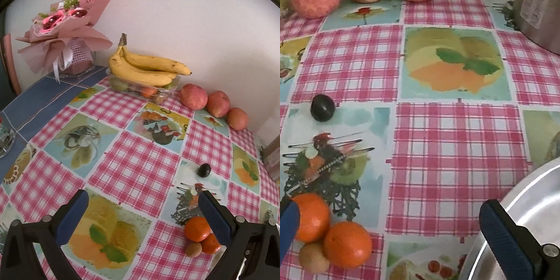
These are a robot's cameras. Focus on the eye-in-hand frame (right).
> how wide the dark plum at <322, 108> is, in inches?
1 in
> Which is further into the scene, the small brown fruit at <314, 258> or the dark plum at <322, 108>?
The dark plum
